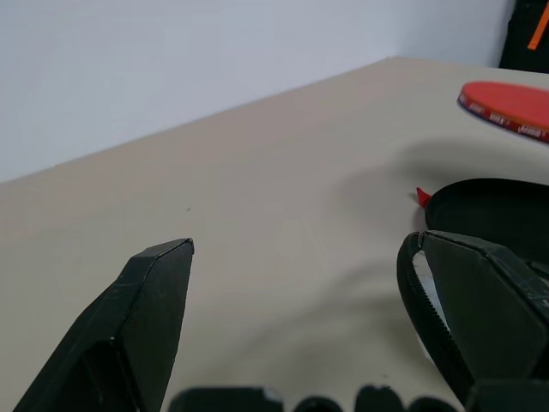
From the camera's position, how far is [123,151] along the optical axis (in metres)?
0.509

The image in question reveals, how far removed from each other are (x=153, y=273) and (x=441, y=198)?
0.300 m

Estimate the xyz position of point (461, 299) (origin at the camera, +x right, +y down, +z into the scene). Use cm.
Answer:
(4.5, 2.2, 8.2)

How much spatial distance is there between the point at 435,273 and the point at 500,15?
4.018 ft

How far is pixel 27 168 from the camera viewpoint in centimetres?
48.7

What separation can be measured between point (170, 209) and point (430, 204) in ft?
0.839

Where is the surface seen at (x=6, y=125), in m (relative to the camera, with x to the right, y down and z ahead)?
(-0.361, -0.111, 0.449)

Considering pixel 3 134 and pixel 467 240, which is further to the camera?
pixel 3 134

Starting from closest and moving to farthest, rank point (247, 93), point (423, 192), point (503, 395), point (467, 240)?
1. point (503, 395)
2. point (467, 240)
3. point (423, 192)
4. point (247, 93)

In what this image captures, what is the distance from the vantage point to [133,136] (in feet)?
1.822

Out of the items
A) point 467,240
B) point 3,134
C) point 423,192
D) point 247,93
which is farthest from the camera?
point 247,93

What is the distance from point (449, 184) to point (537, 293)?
306 mm

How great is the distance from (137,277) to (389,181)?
32.3 cm

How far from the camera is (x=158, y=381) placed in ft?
0.235

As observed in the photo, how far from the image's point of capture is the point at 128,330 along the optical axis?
6.1 cm

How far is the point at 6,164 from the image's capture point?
46.9 centimetres

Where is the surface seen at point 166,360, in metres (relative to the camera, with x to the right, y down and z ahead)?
(-0.025, 0.035, 0.077)

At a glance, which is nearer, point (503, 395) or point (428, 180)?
point (503, 395)

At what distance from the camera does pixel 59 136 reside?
0.493 m

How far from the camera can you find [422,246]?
115 mm

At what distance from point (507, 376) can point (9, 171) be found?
595 mm

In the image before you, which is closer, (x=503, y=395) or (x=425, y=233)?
(x=503, y=395)

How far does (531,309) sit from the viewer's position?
61mm
